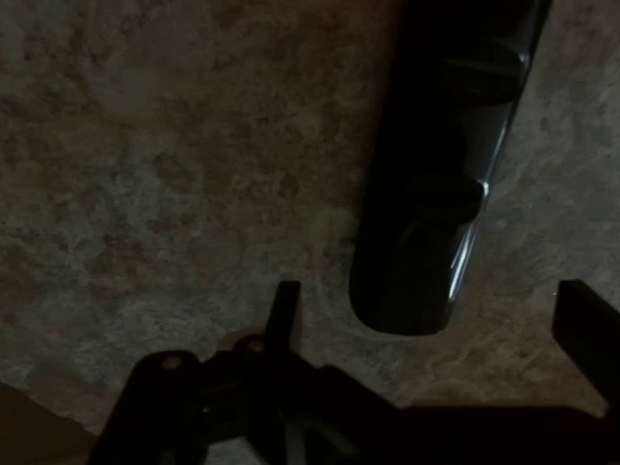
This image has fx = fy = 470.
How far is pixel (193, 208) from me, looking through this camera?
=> Close to 7.2 in.
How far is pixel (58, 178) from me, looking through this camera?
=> Close to 6.7 in.
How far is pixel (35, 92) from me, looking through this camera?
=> Close to 6.2 in.
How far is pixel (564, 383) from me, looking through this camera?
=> Close to 10.5 in.
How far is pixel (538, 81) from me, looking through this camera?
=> Close to 7.1 in.
